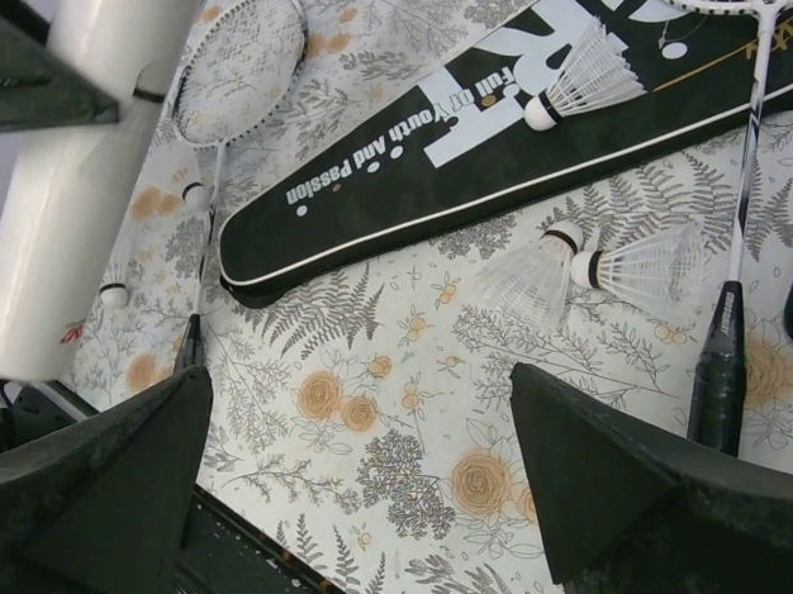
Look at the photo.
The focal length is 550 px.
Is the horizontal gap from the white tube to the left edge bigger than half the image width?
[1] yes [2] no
[2] no

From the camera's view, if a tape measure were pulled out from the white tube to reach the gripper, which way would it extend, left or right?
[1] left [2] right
[2] right

